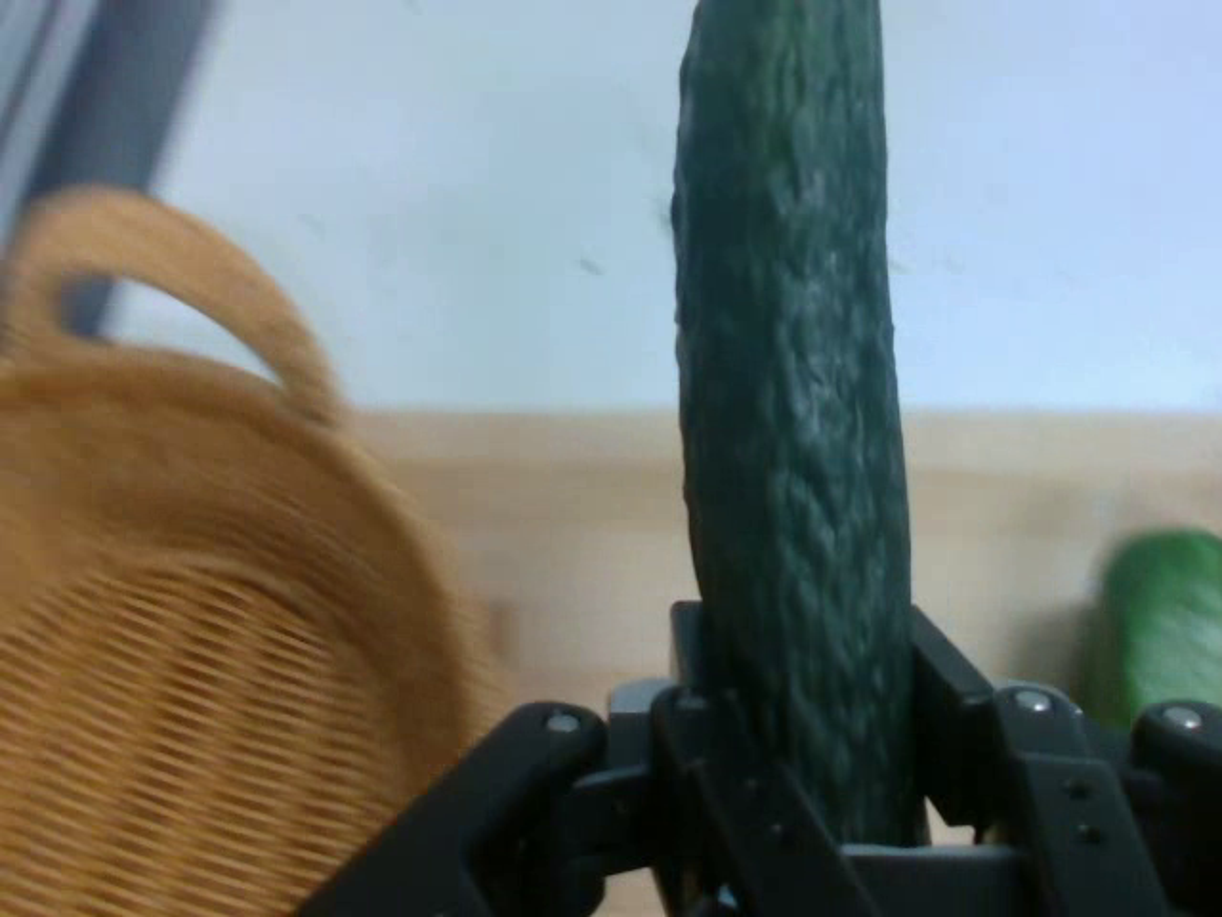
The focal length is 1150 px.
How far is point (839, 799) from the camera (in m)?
0.141
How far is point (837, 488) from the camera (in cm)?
14.2
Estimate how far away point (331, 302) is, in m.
0.432
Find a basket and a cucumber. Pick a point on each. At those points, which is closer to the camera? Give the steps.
Basket: pixel (249, 663), depth ≈ 36.3 cm
Cucumber: pixel (795, 491), depth ≈ 14.1 cm
Compare the depths: 14.1 < 36.3
Closer to the camera: cucumber
